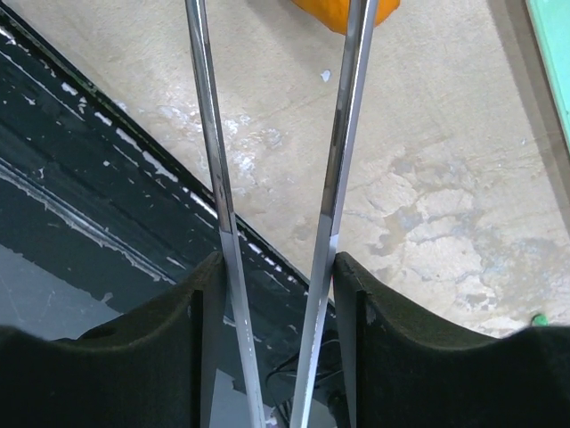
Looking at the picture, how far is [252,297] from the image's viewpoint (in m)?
0.297

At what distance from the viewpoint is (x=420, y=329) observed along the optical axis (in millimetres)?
76

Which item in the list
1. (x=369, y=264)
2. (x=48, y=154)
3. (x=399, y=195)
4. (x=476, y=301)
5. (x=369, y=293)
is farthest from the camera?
(x=476, y=301)

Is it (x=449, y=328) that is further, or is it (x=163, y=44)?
(x=163, y=44)

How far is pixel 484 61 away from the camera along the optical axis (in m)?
0.218

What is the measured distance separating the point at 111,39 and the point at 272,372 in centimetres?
29.1

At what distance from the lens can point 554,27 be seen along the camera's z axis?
208mm

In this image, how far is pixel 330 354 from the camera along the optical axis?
1.142 feet

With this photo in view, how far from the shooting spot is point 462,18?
20.3 centimetres

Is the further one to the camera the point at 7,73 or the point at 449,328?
the point at 7,73

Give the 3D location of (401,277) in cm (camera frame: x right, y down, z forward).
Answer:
(9.4, 5.2, 31.2)

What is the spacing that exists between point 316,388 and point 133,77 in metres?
0.318

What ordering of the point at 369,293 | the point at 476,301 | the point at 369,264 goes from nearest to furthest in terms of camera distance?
the point at 369,293 < the point at 369,264 < the point at 476,301

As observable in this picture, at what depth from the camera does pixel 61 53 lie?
0.187 meters

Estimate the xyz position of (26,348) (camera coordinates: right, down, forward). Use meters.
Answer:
(-0.025, 0.013, 0.037)

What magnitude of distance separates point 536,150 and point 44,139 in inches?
11.97

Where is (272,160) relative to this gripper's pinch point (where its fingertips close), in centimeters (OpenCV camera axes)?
(-0.5, -5.1, 8.6)

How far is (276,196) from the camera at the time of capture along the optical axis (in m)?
0.251

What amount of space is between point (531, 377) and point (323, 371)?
0.354 metres

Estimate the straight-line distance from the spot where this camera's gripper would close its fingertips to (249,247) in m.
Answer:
0.122

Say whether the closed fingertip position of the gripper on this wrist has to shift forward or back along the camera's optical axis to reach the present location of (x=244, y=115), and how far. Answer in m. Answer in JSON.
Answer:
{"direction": "forward", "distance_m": 0.068}

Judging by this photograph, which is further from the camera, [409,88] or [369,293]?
[409,88]

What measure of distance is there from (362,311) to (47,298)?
0.834ft

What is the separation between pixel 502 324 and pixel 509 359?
392 millimetres

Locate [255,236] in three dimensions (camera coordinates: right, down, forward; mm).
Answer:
(-21, 16, 269)

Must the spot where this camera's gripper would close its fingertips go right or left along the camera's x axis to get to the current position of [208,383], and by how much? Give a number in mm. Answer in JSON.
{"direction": "left", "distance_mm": 20}

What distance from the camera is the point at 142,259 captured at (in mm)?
258
